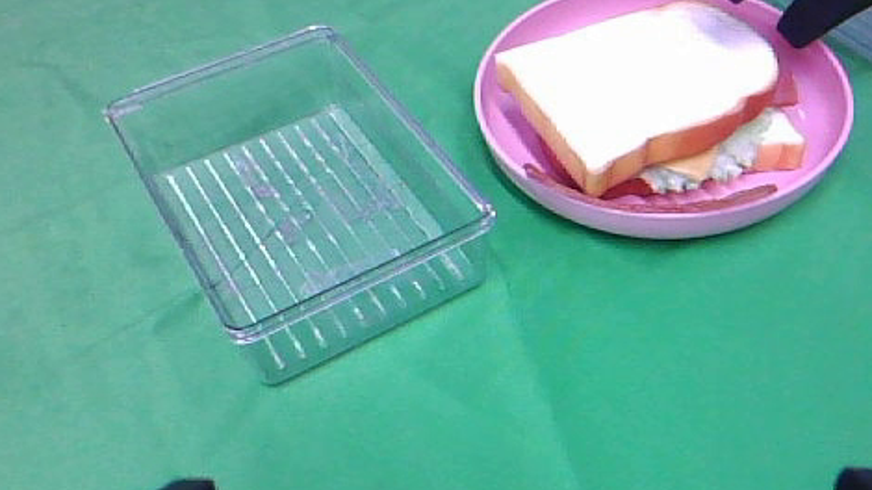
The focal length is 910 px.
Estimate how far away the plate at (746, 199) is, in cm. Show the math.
True span: about 20.6 cm
Edges: (475, 108), (852, 108)
Apparent span = 852 - 475 = 377 px
Distance = focal length * true span / apparent span = 910 * 20.6 / 377 = 49.7 cm
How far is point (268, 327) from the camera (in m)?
0.394
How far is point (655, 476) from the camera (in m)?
0.395
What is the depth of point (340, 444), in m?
0.408
